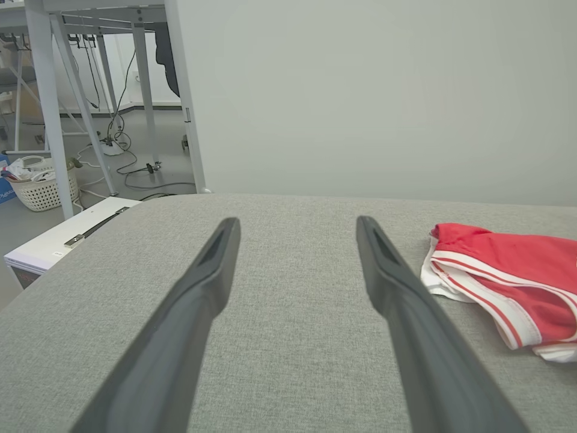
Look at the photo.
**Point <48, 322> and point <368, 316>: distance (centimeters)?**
roughly 30.4 cm

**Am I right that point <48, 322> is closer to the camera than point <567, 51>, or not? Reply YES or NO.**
YES

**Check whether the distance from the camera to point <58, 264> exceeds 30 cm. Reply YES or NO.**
YES

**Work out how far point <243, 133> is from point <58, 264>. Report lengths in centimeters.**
roughly 45.9 cm

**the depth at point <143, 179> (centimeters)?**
roughly 149.3 cm

